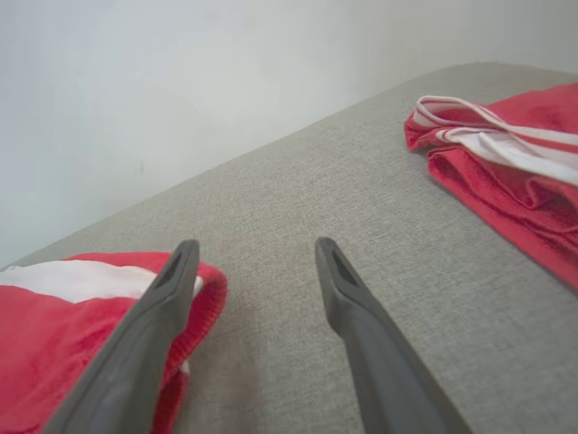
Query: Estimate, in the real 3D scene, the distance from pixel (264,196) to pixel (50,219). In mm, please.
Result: 485 millimeters
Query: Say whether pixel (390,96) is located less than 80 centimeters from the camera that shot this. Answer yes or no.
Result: yes
